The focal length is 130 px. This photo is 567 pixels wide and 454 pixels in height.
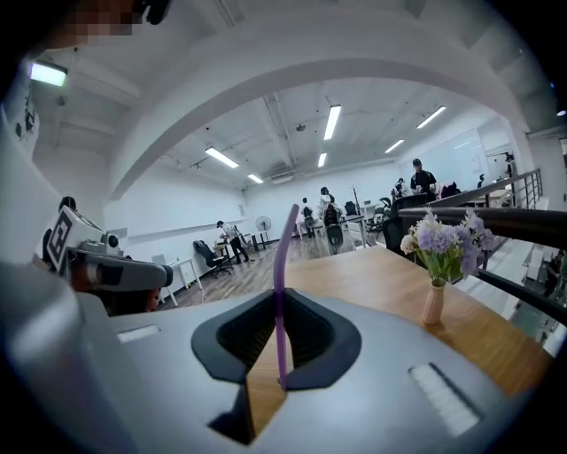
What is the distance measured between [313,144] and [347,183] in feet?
7.832

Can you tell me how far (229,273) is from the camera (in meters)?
3.355

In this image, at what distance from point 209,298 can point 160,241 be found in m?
1.699

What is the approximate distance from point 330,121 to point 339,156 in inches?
144.40

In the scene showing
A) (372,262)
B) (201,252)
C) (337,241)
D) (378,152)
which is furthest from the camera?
(378,152)

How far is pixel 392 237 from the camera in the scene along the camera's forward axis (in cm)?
86.3

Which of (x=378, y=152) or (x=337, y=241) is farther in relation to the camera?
(x=378, y=152)

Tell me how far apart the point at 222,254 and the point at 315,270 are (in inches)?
142.66

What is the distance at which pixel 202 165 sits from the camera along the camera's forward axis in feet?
11.646

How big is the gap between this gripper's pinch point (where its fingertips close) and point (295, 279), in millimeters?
744

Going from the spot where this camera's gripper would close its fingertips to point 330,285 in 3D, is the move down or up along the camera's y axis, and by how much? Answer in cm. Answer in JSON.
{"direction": "down", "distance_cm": 26.0}

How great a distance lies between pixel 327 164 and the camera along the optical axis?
217.67 inches

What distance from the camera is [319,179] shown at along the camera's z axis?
18.717ft

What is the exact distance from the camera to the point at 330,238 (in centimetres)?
272.5

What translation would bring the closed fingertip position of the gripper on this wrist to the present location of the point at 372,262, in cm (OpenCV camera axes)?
(54.7, 18.1, 59.5)

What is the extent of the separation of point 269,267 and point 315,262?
257.6 centimetres

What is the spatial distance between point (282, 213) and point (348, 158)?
13.013 ft

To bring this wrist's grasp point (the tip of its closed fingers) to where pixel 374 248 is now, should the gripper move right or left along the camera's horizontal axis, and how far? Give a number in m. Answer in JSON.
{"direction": "right", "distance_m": 0.700}

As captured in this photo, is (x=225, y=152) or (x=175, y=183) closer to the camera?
(x=175, y=183)

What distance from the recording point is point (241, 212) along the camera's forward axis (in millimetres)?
6026

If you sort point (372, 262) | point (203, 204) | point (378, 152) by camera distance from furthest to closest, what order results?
point (378, 152) → point (203, 204) → point (372, 262)

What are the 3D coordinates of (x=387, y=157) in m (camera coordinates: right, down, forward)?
(4.946, -3.160, 4.974)

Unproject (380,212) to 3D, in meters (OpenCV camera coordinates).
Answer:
(2.826, -0.342, 3.364)

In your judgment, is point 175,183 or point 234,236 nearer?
point 175,183

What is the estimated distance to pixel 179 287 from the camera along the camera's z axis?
8.331 ft

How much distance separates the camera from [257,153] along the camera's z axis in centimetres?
412.2

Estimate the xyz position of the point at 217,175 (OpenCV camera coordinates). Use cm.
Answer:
(-239.1, -178.9, 442.7)
